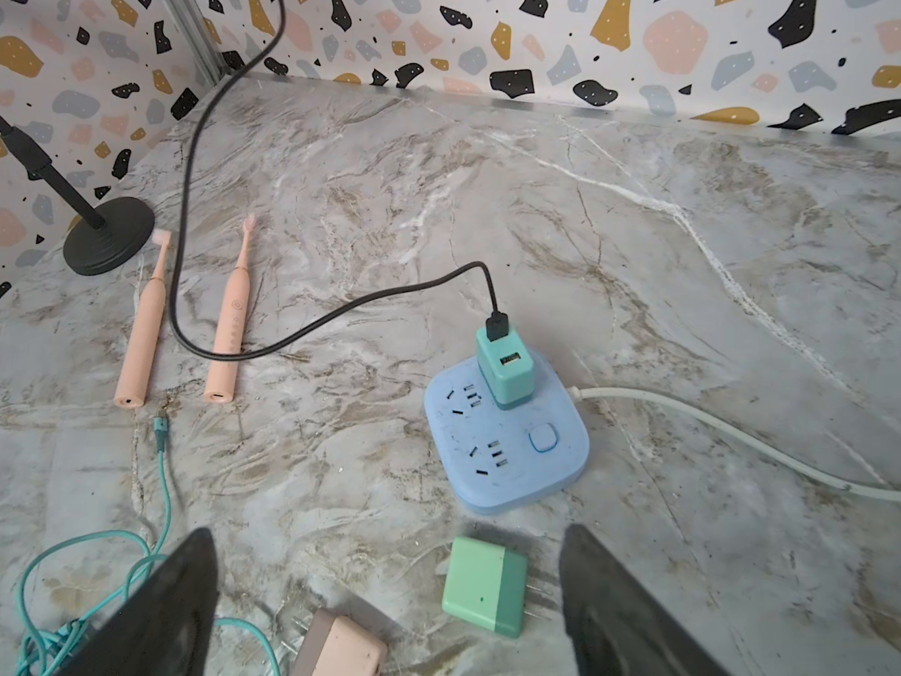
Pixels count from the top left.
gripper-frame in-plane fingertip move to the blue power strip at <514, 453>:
Right 8.0 cm, down 12.7 cm.
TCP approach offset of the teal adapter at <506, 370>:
16.5 cm.
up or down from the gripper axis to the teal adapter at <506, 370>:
Down.
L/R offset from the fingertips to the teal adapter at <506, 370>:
Right 7.0 cm.
